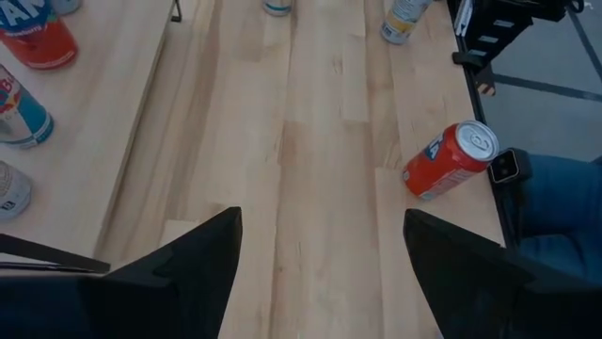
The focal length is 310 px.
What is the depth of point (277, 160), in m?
0.429
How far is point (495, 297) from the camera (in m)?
0.066
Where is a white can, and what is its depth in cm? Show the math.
Location: (15, 184)
Endpoints: (15, 169), (15, 216)
Apparent size = 216 − 169 = 47 px
Physical size ≈ 4.6 cm
Depth = focal length × physical size / apparent size = 310 × 4.6 / 47 = 30.3 cm
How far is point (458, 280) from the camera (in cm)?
7.8
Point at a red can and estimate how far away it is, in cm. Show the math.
Location: (456, 156)
Endpoints: (405, 182), (493, 133)
Apparent size = √((493 − 405)² + (182 − 133)²) = 101 px
Physical size ≈ 12.5 cm
Depth = focal length × physical size / apparent size = 310 × 12.5 / 101 = 38.4 cm
